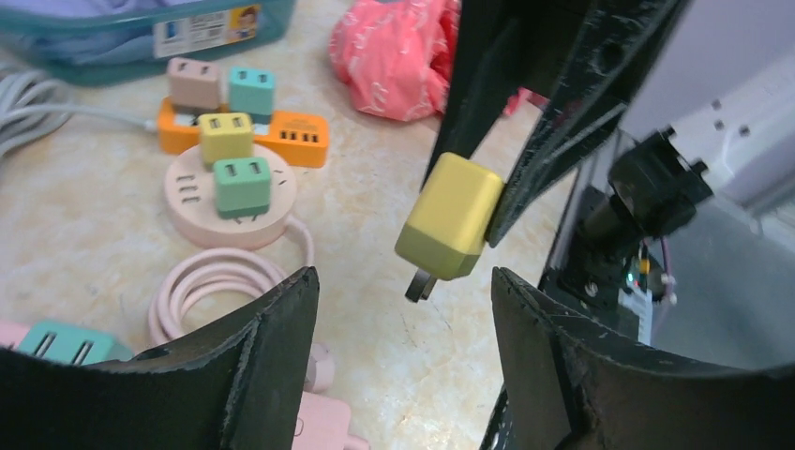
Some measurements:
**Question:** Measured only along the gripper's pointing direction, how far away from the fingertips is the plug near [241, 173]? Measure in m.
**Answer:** 0.145 m ahead.

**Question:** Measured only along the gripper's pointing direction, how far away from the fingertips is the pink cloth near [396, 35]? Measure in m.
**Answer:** 0.380 m ahead.

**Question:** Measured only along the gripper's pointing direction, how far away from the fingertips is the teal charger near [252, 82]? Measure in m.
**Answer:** 0.256 m ahead.

